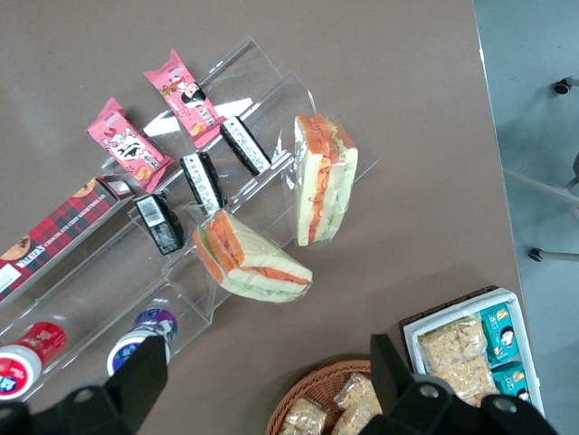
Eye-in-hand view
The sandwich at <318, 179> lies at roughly 13 inches from the camera.
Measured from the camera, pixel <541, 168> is 58 inches away.
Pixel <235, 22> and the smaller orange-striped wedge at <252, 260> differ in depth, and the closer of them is the smaller orange-striped wedge at <252, 260>.
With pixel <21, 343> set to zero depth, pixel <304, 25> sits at 6 inches.
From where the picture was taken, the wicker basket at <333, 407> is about 24 inches away.
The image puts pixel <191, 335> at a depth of 22 inches.
